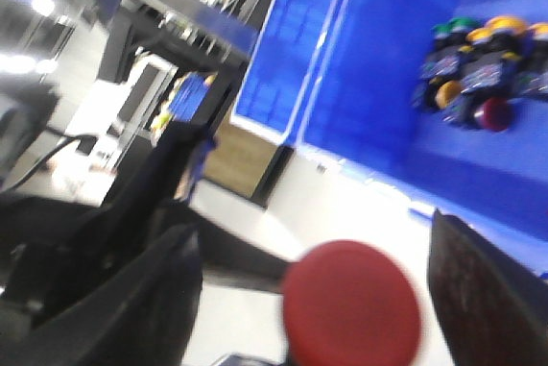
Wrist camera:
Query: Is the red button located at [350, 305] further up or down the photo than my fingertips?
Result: down
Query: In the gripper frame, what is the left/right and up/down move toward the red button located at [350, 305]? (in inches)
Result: right by 0.4 in and down by 0.8 in
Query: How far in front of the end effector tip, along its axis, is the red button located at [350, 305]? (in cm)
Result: 0.6 cm
